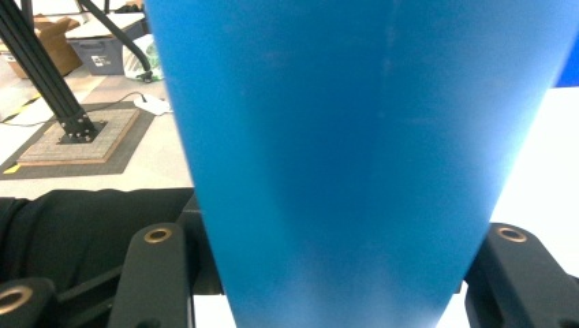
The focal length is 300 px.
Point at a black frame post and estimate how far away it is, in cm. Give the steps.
Pixel: (47, 75)
Opposite edges: (31, 80), (53, 65)
Span in the image = √((53 − 31)² + (80 − 65)²) = 27 px
Real span ≈ 11.9 cm
Distance = focal length × real span ÷ span in the image = 300 × 11.9 ÷ 27 = 132.2 cm
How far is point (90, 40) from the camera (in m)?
2.012
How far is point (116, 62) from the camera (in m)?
2.093
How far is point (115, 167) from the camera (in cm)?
139.0
